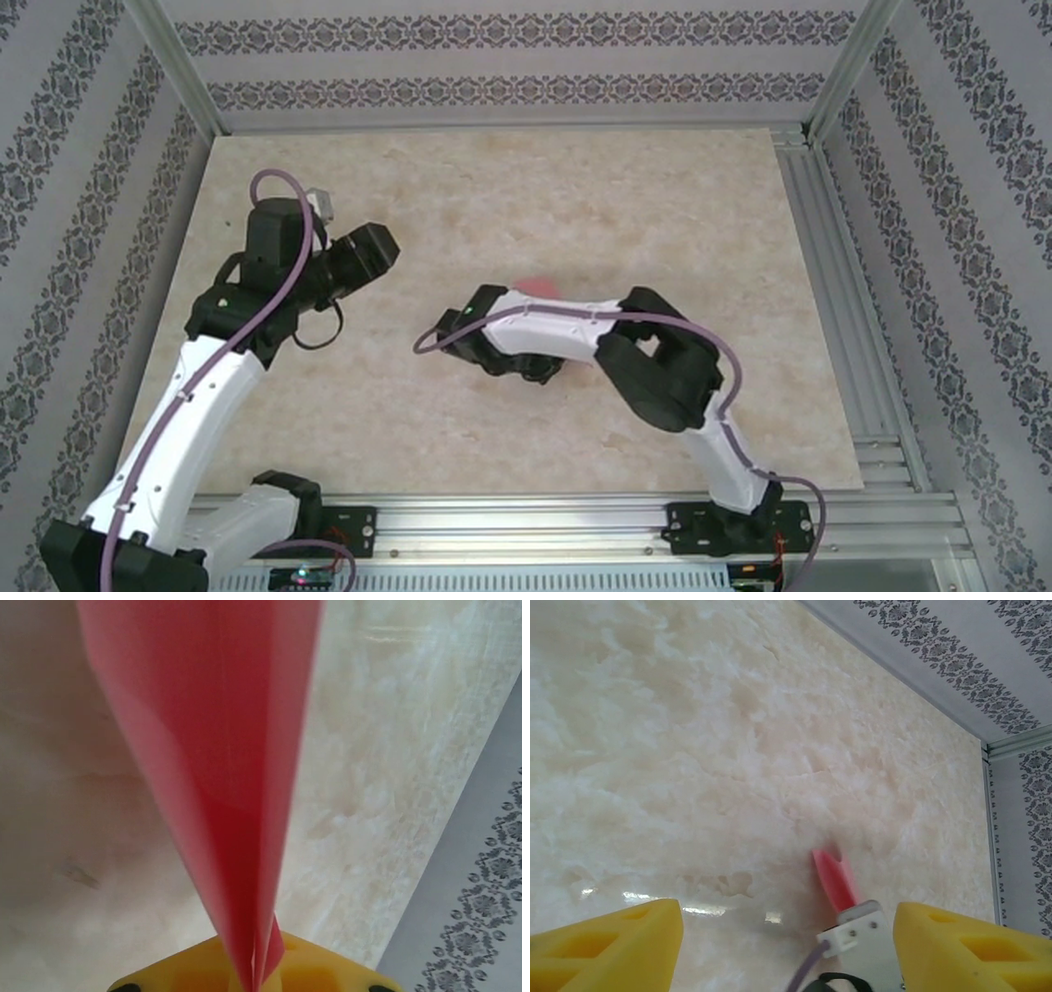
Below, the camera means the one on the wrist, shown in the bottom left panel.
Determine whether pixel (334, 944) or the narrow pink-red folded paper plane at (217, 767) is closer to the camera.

narrow pink-red folded paper plane at (217, 767)

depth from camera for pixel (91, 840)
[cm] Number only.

9.8

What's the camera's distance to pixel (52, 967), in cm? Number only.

10.3

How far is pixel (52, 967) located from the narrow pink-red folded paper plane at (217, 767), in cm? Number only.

7.7

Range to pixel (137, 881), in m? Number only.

0.116

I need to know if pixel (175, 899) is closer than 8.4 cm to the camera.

Nope.

